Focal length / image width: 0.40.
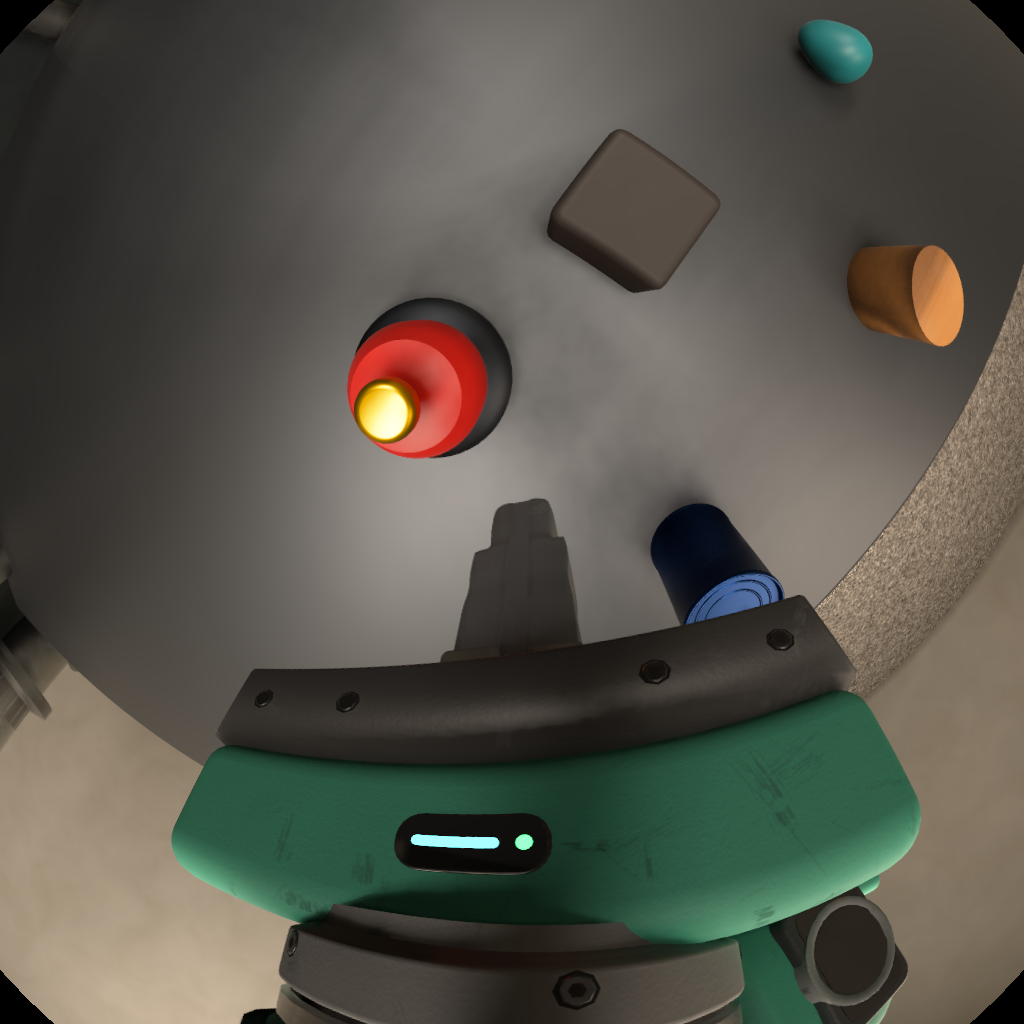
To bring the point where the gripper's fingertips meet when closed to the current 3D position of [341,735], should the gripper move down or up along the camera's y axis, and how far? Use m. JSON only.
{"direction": "down", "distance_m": 0.031}

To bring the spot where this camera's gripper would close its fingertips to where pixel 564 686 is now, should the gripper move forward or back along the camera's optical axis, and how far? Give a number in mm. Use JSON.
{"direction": "back", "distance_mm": 95}

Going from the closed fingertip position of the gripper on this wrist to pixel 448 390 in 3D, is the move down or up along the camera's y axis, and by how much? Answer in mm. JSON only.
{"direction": "up", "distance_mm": 57}

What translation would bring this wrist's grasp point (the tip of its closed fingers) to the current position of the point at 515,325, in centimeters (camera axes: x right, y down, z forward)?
(-0.4, -10.6, 5.6)

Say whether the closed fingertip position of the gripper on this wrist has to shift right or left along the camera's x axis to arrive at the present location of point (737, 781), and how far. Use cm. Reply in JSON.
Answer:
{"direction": "right", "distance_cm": 2.0}

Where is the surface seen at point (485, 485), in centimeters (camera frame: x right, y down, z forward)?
(-1.6, -1.6, 25.3)

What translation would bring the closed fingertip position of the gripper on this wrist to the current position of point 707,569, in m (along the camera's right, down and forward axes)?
(0.097, 0.025, 0.046)

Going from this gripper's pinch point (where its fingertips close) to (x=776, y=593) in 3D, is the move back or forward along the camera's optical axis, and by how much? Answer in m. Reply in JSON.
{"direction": "forward", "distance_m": 0.039}

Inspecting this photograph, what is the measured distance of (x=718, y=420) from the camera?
22.7cm

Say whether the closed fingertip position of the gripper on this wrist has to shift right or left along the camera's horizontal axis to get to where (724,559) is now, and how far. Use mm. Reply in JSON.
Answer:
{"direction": "right", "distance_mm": 106}

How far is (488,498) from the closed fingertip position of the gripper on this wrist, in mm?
107

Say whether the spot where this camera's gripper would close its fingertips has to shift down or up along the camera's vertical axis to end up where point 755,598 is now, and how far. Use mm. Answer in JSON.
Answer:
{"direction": "down", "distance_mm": 42}

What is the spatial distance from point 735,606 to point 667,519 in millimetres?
77

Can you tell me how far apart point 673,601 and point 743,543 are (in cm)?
5.3

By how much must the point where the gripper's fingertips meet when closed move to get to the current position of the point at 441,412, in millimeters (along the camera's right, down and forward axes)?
(-36, -48, 23)

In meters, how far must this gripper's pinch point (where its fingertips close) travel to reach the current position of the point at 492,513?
0.111

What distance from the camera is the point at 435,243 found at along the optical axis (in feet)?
0.618

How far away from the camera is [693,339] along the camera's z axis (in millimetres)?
206

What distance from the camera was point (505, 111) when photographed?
0.150 meters
